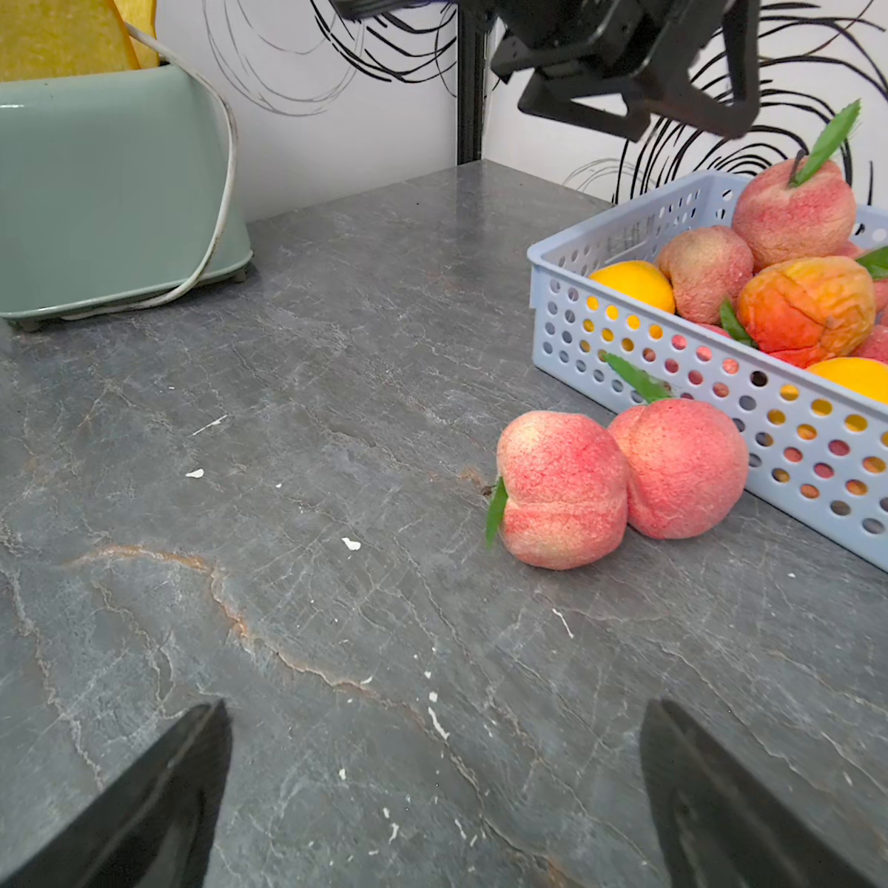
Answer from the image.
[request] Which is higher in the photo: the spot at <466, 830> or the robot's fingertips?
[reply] the robot's fingertips
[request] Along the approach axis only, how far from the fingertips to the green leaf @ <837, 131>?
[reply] around 0.303 m
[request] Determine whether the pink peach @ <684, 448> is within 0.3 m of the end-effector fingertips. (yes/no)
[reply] yes
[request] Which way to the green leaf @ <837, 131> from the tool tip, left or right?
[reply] right
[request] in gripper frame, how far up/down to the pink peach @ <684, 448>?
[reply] down 0.021 m
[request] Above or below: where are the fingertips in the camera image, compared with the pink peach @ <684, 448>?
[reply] below
